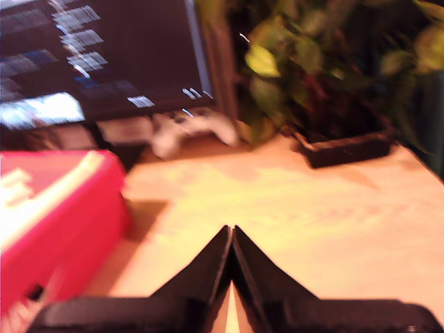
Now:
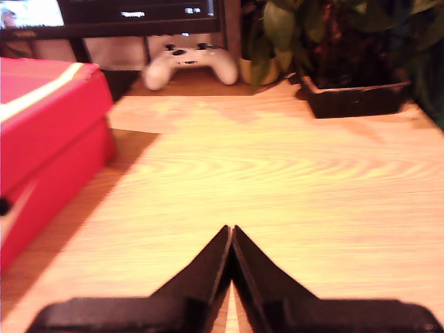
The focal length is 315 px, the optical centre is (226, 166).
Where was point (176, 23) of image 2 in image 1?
[175, 103]
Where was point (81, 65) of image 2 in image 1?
[95, 153]
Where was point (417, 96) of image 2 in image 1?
[406, 139]
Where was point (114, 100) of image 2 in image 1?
[126, 171]
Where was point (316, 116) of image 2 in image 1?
[311, 167]
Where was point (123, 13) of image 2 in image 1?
[128, 98]
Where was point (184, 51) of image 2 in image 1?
[186, 119]
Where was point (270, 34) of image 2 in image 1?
[260, 102]
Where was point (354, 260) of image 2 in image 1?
hidden
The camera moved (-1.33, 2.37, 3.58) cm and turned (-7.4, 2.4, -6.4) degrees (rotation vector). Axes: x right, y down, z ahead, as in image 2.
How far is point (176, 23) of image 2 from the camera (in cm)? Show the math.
Same point in image 1: (175, 103)
Lens distortion: small
With the camera's turn undone = (175, 103) rotated by (7.4, -2.4, 6.4) degrees = (169, 52)
Parallax in y = 52 − 23 = 29 px
Pixels from centre = 52 − 166 = -114 px
Depth = (focal length × move down − pixels from centre × move ahead) ÷ parallax = (315 × 2.37 − (-114) × 3.58) ÷ 29 = (746.55 − (-408.12)) ÷ 29 = 1154.67 ÷ 29 = 39.8 cm
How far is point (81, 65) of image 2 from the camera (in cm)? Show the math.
Same point in image 1: (95, 153)
Lens distortion: small
With the camera's turn undone = (95, 153) rotated by (7.4, -2.4, 6.4) degrees = (82, 95)
Parallax in y = 95 − 65 = 30 px
Pixels from centre = 95 − 166 = -71 px
Depth = (focal length × move down − pixels from centre × move ahead) ÷ parallax = (315 × 2.37 − (-71) × 3.58) ÷ 30 = (746.55 − (-254.18)) ÷ 30 = 1000.73 ÷ 30 = 33.4 cm
